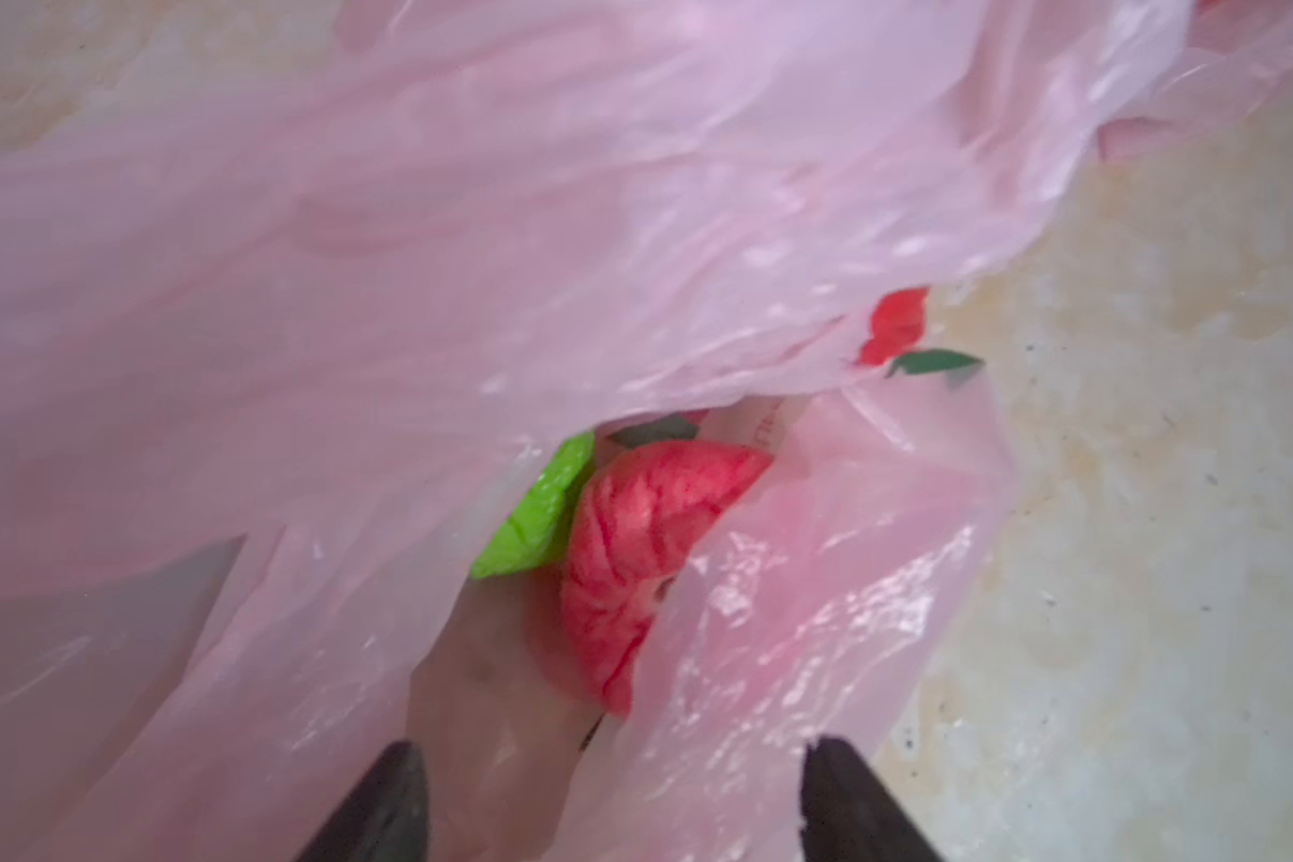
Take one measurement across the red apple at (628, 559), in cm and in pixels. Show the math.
Real size ≈ 5.7 cm
Opposite edges: (575, 652), (698, 440)
Size in the image = sqrt((698 - 575)^2 + (652 - 440)^2) = 245 px
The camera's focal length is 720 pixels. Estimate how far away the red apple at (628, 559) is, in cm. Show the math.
Depth = focal length * real size / size in the image = 720 * 5.7 / 245 = 16.8 cm
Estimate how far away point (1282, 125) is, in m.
0.303
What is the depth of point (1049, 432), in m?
0.247
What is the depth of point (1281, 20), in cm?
25.3
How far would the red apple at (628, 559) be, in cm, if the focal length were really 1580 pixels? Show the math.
Depth = focal length * real size / size in the image = 1580 * 5.7 / 245 = 36.8 cm
